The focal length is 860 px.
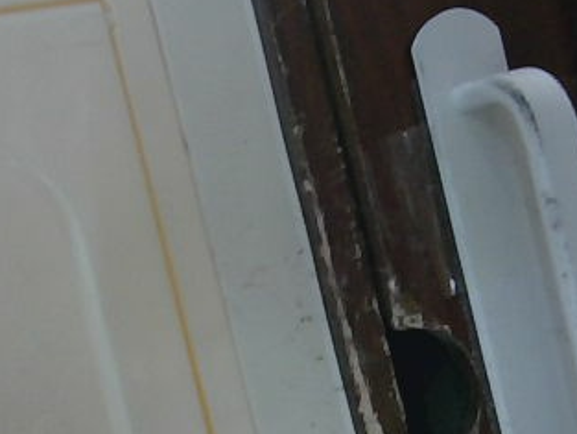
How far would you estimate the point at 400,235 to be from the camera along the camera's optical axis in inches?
9.17

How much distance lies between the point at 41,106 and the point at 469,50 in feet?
0.377

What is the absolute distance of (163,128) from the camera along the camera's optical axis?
22.5 cm

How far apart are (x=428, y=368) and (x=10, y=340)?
112 millimetres

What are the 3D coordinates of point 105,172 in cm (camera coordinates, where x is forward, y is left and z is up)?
(21.9, 4.6, 1.1)

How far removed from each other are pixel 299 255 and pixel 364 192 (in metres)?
0.024

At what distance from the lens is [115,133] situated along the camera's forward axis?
8.70 inches

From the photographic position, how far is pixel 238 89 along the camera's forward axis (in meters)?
0.233

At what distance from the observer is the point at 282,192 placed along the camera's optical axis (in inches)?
9.25

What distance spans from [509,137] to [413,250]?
3.9 centimetres

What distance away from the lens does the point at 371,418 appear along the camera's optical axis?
231 millimetres

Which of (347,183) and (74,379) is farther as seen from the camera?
(347,183)

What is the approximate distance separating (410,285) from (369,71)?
0.192 ft

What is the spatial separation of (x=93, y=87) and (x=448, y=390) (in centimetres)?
12.6

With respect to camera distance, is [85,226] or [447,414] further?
[447,414]

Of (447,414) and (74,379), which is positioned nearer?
(74,379)

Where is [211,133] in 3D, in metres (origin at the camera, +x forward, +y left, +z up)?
(0.229, 0.020, 0.022)

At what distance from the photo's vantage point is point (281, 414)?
0.230 m

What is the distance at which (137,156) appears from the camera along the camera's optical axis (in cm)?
22.3

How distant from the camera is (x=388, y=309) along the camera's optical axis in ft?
0.765

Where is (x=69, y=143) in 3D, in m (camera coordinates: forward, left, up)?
(0.217, 0.055, 0.018)
